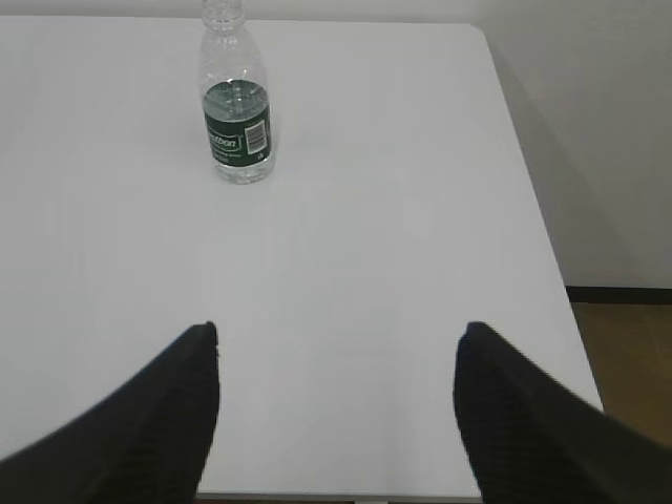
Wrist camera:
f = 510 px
1. Judging from the image, how far is the surface at (x=437, y=434) from the bottle at pixel (x=236, y=104)? Reply in plain English.
About 30.4 centimetres apart.
2. Compute the depth of the surface at (x=373, y=474) in camera coordinates. Reply in plain English.
Maybe 34.0 centimetres.
3. How far into the scene is the wooden floor at pixel (x=630, y=356), counting from the camera? Reply in plain English.
Close to 124.9 centimetres.
4. the camera and the bottle at pixel (x=236, y=104) less than 60 centimetres apart? (Y/N)
Y.
5. please estimate depth for the surface at (x=583, y=264)
Reply in plain English.
It's 119.7 centimetres away.
6. What distance separates the surface at (x=437, y=434) from the camera? Reply in plain English.
35.8 centimetres from the camera.
7. distance the surface at (x=36, y=206) and the wooden floor at pixel (x=630, y=356)
Reply in plain English.
~128.7 centimetres
8. Which sits in front relative to the camera, the surface at (x=635, y=395) or the surface at (x=369, y=331)? Reply in plain English.
The surface at (x=369, y=331), by the look of it.
